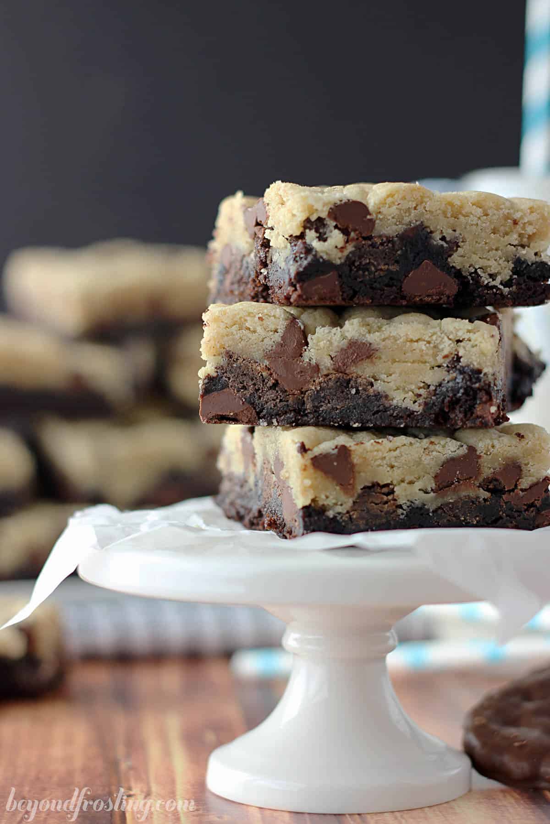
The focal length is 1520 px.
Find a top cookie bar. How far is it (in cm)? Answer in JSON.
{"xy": [106, 288], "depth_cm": 53.8}
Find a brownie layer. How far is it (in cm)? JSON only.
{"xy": [346, 401], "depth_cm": 30.4}
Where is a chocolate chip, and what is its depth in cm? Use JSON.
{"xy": [292, 359], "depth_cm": 30.4}
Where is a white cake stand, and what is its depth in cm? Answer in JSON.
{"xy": [329, 671], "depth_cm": 32.2}
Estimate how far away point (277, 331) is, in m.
0.305
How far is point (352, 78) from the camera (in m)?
0.566
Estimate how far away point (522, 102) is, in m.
0.569
